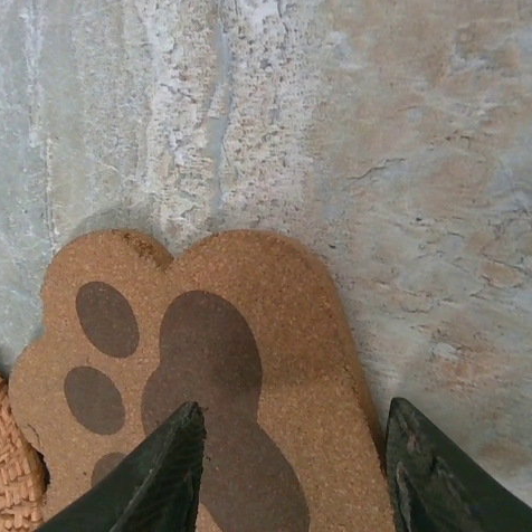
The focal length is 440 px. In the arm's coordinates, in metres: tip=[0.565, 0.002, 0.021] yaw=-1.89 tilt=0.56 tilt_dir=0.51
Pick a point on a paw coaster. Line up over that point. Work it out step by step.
Paw coaster: pixel (258, 286)
Spot straight below the gripper: (303, 416)
Error right in the picture ≈ -0.011 m
Error up in the picture ≈ 0.029 m
Picture right, in the arm's axes = (cos(yaw), sin(yaw)) = (cos(-1.89), sin(-1.89)) = (-0.314, -0.949)
Picture up, in the arm's axes = (-sin(yaw), cos(yaw)) = (0.949, -0.314)
Move = error right × picture right + error up × picture up = -0.011 × (-0.314, -0.949) + 0.029 × (0.949, -0.314) = (0.031, 0.001) m
Goal = tip + move = (0.565, 0.002) + (0.031, 0.001) = (0.596, 0.003) m
Distance to move = √(0.031² + 0.001²) = 0.031 m
Lined up already (within 0.02 m)? 0.031 ≥ 0.02, so no
